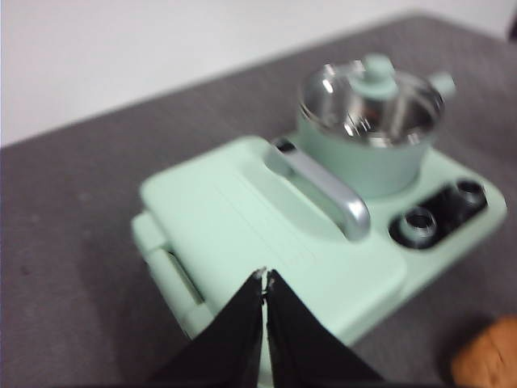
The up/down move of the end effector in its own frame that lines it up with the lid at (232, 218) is 3.1 inches down.
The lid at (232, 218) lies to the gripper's left.
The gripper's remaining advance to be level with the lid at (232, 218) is 8.7 inches.
